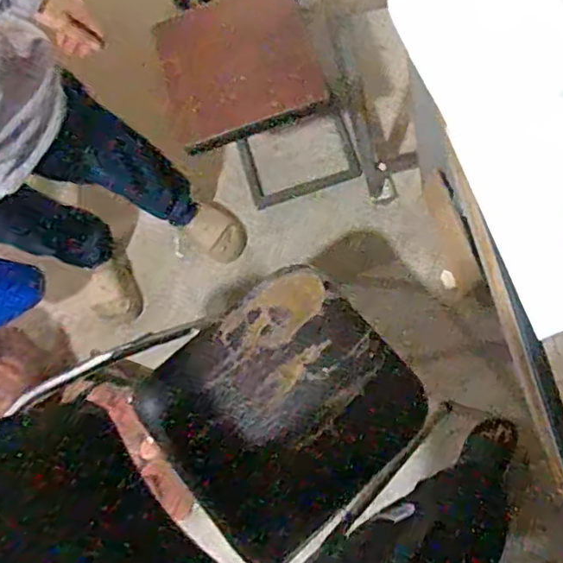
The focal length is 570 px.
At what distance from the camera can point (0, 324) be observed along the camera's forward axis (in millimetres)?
1484

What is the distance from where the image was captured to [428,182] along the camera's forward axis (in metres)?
1.43

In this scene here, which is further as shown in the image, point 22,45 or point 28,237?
point 28,237

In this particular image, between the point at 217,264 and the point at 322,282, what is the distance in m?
0.65

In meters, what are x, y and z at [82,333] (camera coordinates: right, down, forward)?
(-0.471, 0.125, 1.635)

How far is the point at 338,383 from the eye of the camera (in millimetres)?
1030

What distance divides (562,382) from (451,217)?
33.47 inches

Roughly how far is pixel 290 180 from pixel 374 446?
0.86 metres

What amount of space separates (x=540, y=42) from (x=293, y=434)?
0.74 metres

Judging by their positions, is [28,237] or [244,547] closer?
[244,547]

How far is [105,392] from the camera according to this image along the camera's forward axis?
136.4 cm

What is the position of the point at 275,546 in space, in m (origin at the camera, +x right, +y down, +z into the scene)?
(0.006, 0.425, 0.991)

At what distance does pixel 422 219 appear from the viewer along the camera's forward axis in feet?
4.76

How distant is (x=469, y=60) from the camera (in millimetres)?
712

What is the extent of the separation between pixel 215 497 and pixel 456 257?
2.524 ft

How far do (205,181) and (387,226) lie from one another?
53.8cm

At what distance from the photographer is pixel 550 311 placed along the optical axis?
2.043 ft

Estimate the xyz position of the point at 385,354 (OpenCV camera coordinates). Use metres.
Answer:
(0.196, 0.133, 1.036)

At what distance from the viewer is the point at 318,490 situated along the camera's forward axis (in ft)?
3.34

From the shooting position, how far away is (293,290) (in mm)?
1080
